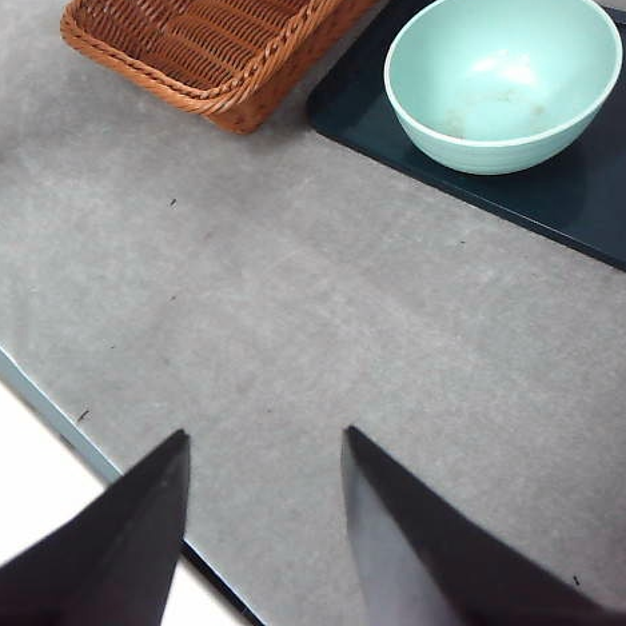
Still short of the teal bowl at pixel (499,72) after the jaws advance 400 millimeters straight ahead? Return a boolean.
false
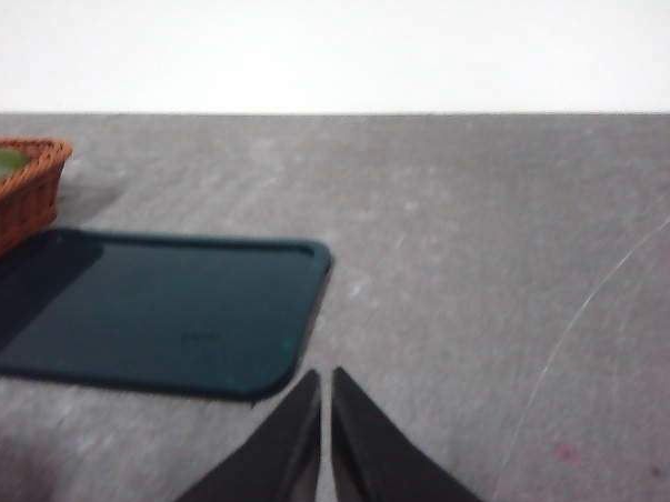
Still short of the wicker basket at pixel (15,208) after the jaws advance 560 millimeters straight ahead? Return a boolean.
false
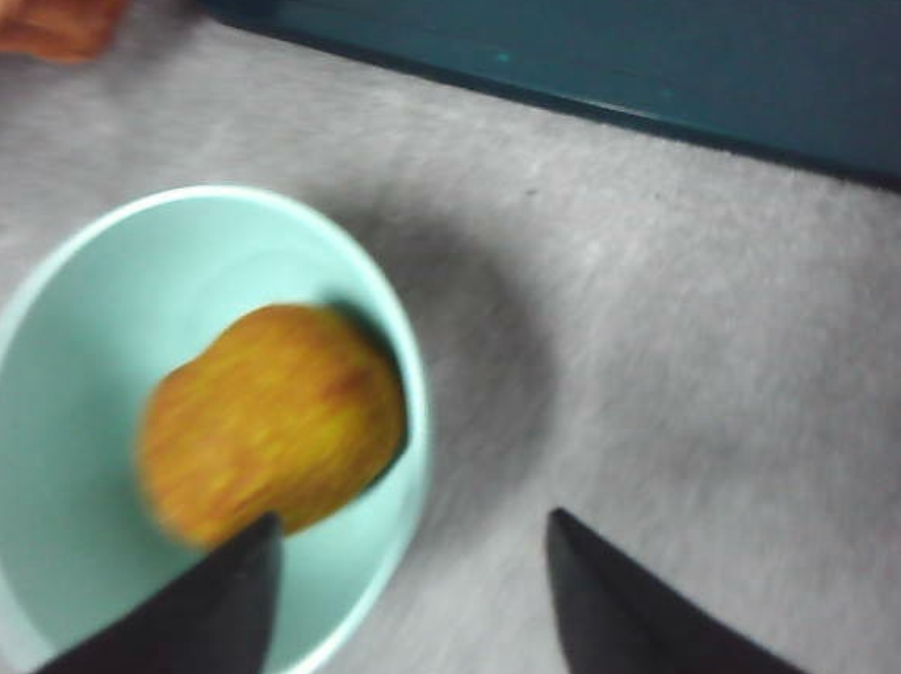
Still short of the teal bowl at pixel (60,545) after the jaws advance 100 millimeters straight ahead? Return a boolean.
false
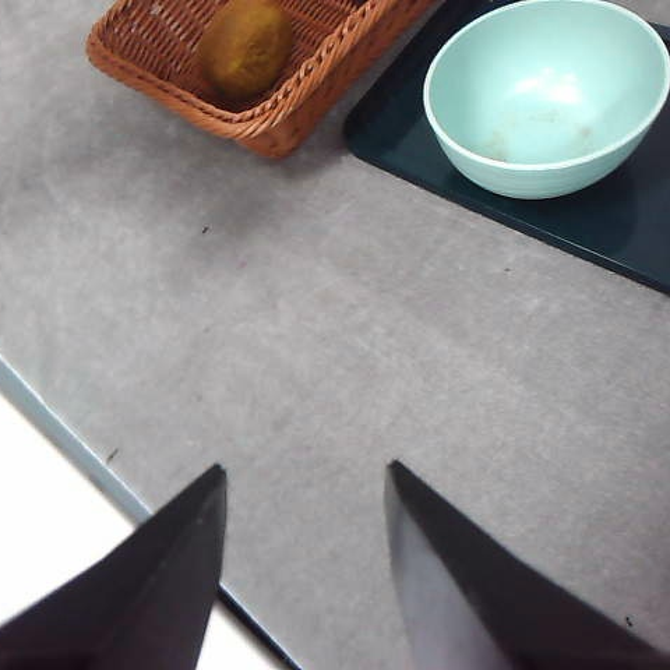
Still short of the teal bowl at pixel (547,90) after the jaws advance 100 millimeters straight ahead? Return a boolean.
true
